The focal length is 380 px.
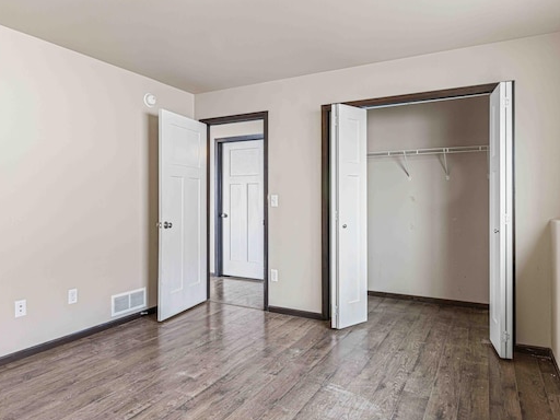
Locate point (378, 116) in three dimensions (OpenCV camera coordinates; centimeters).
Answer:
(118, -111, 450)

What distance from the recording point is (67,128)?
10.3ft

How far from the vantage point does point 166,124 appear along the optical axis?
3.69 metres

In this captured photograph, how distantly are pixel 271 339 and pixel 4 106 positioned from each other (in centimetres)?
267

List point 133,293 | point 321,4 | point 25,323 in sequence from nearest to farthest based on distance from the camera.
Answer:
point 321,4 → point 25,323 → point 133,293

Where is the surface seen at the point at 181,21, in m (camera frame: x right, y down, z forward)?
(-0.68, -1.29, 2.59)

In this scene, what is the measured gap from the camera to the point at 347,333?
3365 millimetres

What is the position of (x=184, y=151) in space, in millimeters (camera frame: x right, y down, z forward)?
(-995, -610, 3961)

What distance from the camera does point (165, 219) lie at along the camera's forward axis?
145 inches

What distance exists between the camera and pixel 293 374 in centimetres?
257

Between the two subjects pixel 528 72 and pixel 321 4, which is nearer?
pixel 321 4

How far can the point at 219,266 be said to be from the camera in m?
5.81

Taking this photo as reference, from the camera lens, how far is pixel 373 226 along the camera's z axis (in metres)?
4.63

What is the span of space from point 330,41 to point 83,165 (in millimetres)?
2293

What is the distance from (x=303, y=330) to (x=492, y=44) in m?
2.84

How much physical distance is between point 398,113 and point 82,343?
3930 mm

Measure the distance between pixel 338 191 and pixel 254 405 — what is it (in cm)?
192

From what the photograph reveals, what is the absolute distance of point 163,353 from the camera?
2.91m

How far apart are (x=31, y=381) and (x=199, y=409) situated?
1205 mm

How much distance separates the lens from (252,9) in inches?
95.9

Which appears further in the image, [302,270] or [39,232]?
[302,270]

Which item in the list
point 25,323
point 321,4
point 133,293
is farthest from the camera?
point 133,293

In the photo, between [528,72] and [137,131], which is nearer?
[528,72]
